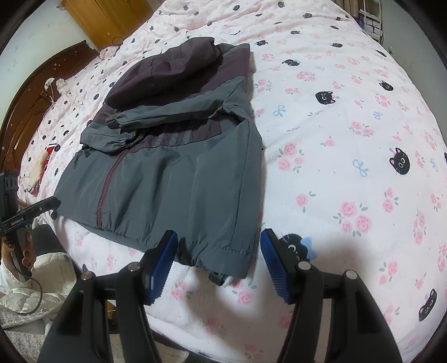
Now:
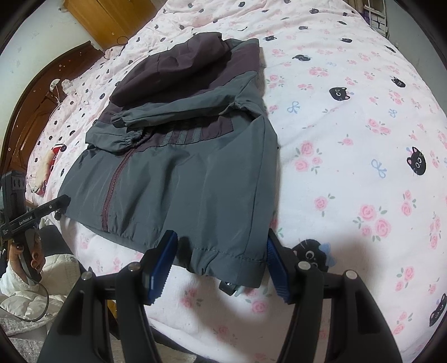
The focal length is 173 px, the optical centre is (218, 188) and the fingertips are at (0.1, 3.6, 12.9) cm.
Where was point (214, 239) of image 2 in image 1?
[204, 232]
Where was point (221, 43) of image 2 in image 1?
[213, 48]
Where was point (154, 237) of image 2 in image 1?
[147, 233]
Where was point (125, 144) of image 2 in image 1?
[119, 145]
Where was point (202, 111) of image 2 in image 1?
[193, 114]
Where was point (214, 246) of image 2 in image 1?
[203, 238]
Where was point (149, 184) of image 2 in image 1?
[142, 183]
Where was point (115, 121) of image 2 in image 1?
[110, 122]
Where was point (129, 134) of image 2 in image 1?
[123, 135]
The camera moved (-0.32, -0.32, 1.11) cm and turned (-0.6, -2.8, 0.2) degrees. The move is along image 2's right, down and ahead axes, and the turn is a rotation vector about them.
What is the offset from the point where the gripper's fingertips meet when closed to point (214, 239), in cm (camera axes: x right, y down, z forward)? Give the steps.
In image 1: (204, 232)
Lens distortion: small
Corrected for the turn = (204, 232) rotated by (0.6, 2.8, -0.2) degrees = (213, 230)
Parallax in y = 230 - 239 = -9 px, too small to triangulate
Depth by eye ≈ 11.4 cm
Right of the camera = (x - centre x) · depth / focal length = (214 - 218) · 11.4 / 173 = -0.3 cm
Down from the camera = (y - centre y) · depth / focal length = (239 - 188) · 11.4 / 173 = 3.4 cm
From the fingertips = (right, down, depth) - fingertips = (-0.3, 3.4, 11.4) - (0.1, 3.6, 12.9) = (-0.4, -0.2, -1.5) cm
Is that point where the fingertips would close? yes
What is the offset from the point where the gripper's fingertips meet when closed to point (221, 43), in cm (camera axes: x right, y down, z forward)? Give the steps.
In image 1: (213, 48)
Lens distortion: too large to triangulate
Depth by eye ≈ 18.8 cm
Right of the camera ≈ 0.4 cm
Down from the camera ≈ -21.5 cm
From the fingertips = (right, down, depth) - fingertips = (0.4, -21.5, 18.8) - (0.1, 3.6, 12.9) = (0.3, -25.1, 5.9) cm
Is that point where the fingertips would close? no
